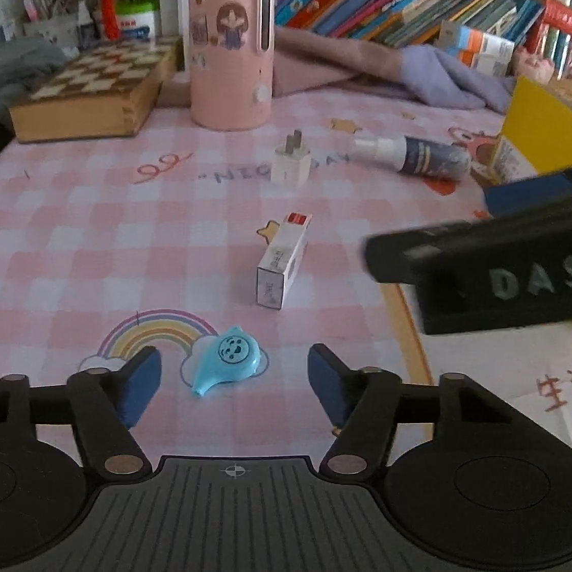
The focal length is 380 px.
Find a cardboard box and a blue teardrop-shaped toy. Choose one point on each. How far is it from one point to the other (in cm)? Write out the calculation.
Cardboard box: at (279, 266), depth ≈ 20.0 cm
Blue teardrop-shaped toy: at (231, 356), depth ≈ 18.3 cm
Offset across the image ≈ 5.0 cm
Depth offset = 20.0 − 18.3 = 1.7 cm
Distance = √(offset across the image² + depth offset²) = √(5.0² + 1.7²) = 5.3 cm
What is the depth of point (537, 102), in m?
0.243
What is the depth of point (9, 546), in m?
0.036
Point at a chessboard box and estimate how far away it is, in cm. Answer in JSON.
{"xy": [106, 103], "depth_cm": 33.6}
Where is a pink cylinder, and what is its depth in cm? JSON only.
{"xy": [231, 15], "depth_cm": 28.6}
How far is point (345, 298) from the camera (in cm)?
22.4
